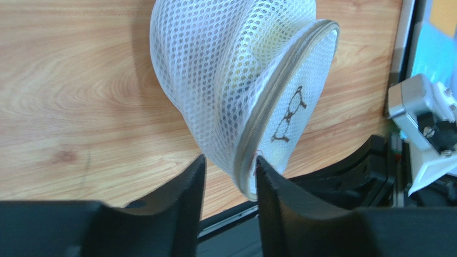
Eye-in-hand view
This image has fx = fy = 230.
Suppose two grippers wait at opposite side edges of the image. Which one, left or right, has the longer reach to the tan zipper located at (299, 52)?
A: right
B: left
B
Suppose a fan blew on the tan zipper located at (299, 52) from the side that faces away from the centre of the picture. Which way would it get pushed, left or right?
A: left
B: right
A
